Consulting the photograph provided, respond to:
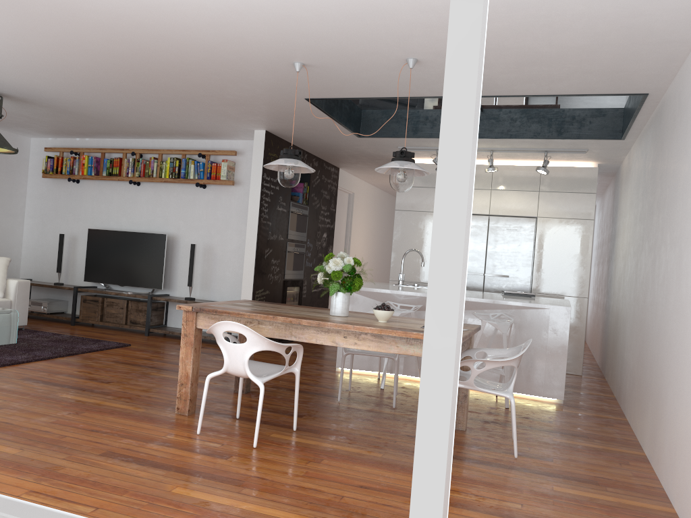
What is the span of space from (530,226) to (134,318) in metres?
5.01

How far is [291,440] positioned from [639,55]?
316cm

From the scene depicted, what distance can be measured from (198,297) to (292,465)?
4664mm

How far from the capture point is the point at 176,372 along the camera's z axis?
5347 millimetres

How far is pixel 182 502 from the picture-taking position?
2.63 metres

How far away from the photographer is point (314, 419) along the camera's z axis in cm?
417

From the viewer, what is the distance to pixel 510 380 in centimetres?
391

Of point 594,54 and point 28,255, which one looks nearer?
point 594,54

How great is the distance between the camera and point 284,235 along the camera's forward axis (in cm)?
737

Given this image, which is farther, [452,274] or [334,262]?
[334,262]

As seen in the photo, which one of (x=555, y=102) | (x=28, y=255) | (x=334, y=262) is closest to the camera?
(x=334, y=262)

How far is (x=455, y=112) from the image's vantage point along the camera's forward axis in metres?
1.57

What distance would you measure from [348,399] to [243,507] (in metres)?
2.26

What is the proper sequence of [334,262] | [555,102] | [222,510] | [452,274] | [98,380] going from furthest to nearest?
[555,102] → [98,380] → [334,262] → [222,510] → [452,274]

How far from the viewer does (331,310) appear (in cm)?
410

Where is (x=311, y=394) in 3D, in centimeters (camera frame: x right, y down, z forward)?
(-28, 111, 490)

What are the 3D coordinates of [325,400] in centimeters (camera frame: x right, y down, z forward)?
(-16, 112, 473)

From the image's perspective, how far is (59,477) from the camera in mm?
2801

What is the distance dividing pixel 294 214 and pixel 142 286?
2.14 meters

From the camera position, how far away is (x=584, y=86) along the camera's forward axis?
4310 mm

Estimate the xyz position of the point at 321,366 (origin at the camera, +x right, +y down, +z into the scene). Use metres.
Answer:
(-0.25, 1.12, 6.22)

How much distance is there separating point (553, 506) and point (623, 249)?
13.0 feet

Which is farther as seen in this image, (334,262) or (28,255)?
(28,255)
